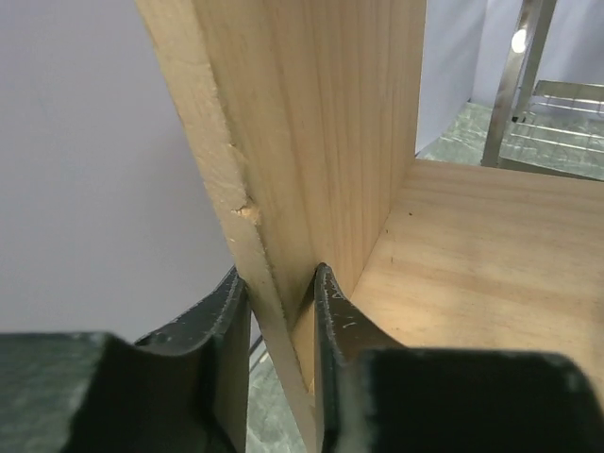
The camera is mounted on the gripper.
### Which sits in front relative to the camera, the spot at <446, 310> or the spot at <274, 124>?
the spot at <274, 124>

### Compute the depth of the spot at <371, 180> in camera coordinates. A rough figure will do.
about 215 mm

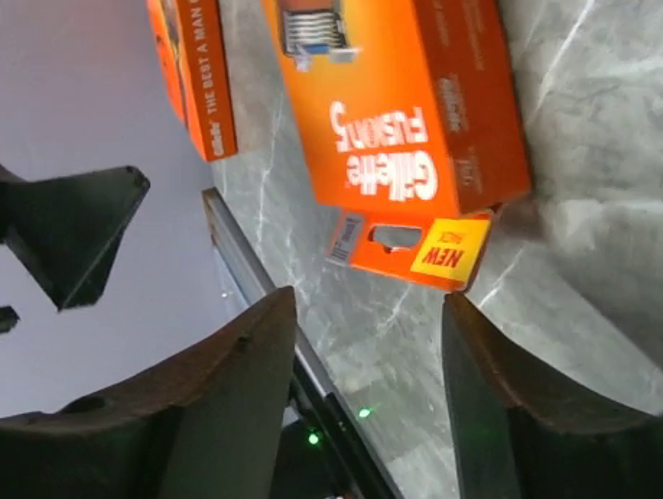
### Which sits in front relative to the camera, the spot at <71, 423> or the spot at <74, 394>?
the spot at <71, 423>

### Compute the depth of the spot at <510, 314> in camera coordinates. A rough figure will do.
about 177 mm

